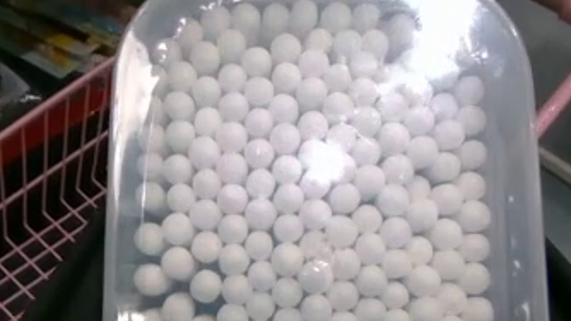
How much further from the camera does the spot at 544,70 appear to be than the spot at 29,72?
=> 124.9 cm
How much further from the camera does the spot at 565,130 appear to be than the spot at 35,55?
=> 96.1 cm
need distance the spot at 29,72 to the spot at 36,14
=> 13.6 cm
